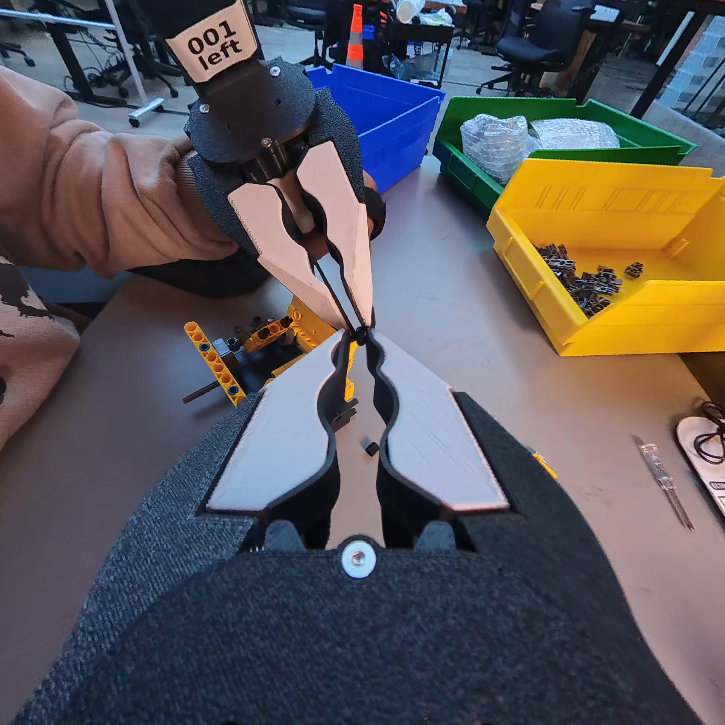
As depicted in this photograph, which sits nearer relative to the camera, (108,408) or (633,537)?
(633,537)

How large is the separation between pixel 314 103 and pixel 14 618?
0.311 m

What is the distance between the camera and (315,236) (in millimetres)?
209

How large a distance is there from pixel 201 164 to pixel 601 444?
1.123 feet

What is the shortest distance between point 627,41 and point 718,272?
19.593ft

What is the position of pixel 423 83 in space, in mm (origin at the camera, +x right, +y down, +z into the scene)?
(412, -1882, 2053)

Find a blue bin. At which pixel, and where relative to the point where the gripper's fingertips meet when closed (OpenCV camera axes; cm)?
[376,113], offset (2.5, -42.2, 38.1)

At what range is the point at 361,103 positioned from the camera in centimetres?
53.6

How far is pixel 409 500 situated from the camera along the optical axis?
0.069m

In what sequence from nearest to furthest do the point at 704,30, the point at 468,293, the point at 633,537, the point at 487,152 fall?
the point at 633,537 → the point at 468,293 → the point at 487,152 → the point at 704,30

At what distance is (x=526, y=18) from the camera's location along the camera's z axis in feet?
9.552

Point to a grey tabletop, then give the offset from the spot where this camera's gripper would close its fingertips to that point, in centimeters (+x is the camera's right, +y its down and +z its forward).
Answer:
(451,274), offset (10.7, -9.1, 21.4)

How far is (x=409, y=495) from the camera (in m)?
0.068

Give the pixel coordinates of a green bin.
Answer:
(557, 118)

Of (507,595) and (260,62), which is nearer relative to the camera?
(507,595)

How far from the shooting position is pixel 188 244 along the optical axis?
0.995 feet

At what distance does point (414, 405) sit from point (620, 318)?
0.837 feet

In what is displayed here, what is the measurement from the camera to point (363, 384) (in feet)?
0.863

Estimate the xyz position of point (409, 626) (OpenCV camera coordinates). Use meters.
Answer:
(0.007, 0.038, 0.044)

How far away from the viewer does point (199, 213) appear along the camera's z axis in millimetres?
277
